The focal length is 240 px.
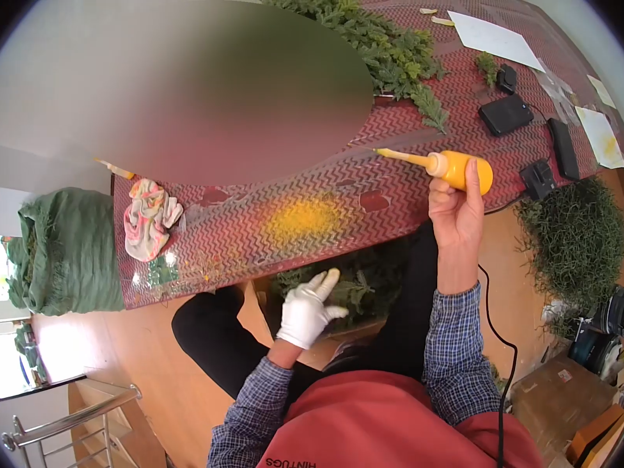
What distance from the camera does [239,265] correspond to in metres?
0.475

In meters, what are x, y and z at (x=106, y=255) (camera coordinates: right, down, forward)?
(-0.875, 0.075, 0.739)

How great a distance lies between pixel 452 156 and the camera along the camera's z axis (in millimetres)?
252

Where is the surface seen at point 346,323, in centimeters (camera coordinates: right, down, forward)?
(9.3, 24.0, 60.7)

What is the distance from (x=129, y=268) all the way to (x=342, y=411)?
27.11 inches

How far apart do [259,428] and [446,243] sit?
1.332ft

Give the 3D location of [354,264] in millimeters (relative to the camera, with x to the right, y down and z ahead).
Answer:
(109, 77, 605)

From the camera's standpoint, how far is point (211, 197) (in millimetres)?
508

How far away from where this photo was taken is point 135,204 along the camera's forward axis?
48.3cm

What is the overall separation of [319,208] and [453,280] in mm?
270

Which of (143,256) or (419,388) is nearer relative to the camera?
(419,388)

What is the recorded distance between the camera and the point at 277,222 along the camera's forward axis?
466 millimetres

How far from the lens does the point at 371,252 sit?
587 mm

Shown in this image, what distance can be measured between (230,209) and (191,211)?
113 millimetres

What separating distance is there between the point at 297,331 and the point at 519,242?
874 millimetres

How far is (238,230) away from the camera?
48.3 cm

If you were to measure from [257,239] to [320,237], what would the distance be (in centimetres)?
12.8

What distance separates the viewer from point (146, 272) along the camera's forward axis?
1.804 ft

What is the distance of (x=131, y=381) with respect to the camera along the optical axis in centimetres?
106.3
